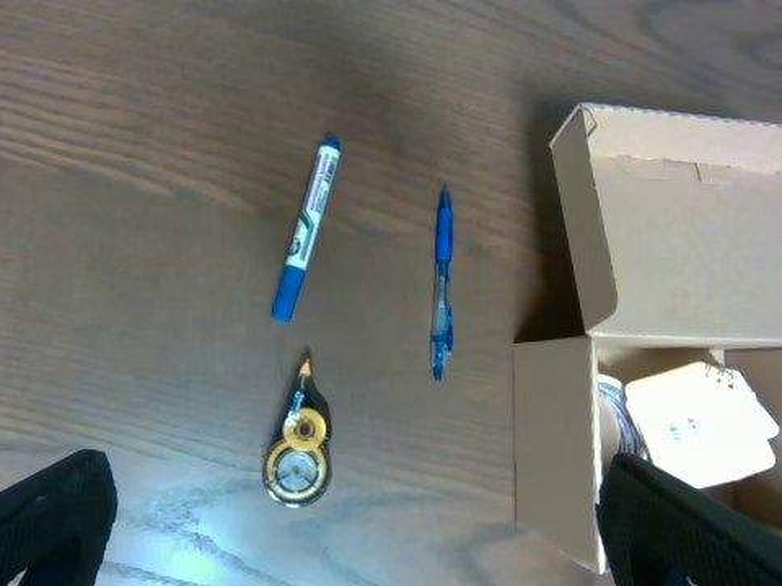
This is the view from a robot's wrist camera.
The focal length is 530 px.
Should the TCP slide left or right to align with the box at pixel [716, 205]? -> Right
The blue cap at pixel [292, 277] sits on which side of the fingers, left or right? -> Left
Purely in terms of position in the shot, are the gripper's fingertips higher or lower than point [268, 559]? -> Higher
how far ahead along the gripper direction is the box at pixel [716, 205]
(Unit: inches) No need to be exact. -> 11 in
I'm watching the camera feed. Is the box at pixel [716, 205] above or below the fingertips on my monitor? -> Above
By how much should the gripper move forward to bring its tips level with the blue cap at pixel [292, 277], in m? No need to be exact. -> 0.27 m
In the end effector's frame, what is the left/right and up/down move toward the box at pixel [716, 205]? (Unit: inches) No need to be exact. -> Right 10 in, down 1 in
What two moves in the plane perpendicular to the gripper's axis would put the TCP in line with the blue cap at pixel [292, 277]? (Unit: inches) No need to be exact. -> Left 2 in, down 3 in
